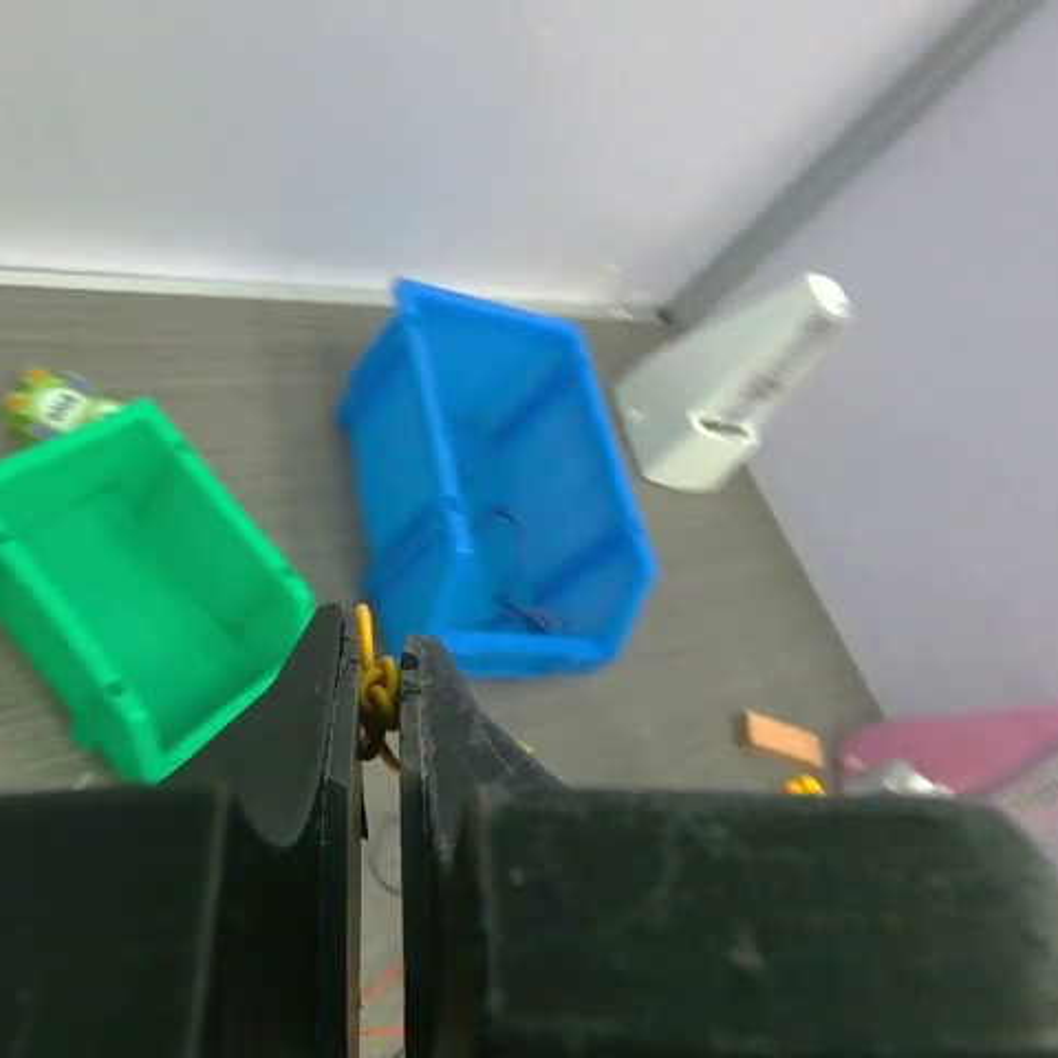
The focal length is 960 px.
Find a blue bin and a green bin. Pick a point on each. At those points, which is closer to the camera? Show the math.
Blue bin: at (510, 571), depth ≈ 68.7 cm
Green bin: at (126, 574), depth ≈ 54.5 cm
Compare the depths: 54.5 < 68.7
Answer: green bin
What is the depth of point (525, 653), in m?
0.593
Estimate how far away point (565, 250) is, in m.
0.851
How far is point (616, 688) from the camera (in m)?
0.688
